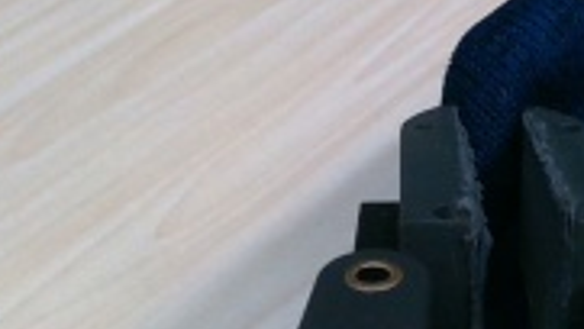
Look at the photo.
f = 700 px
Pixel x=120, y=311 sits 0.252 m from the camera.
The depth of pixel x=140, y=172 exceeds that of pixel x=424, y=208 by 0.205 m.
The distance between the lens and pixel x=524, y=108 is 0.090 m.
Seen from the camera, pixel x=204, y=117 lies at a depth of 0.293 m.
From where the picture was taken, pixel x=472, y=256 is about 0.076 m away.
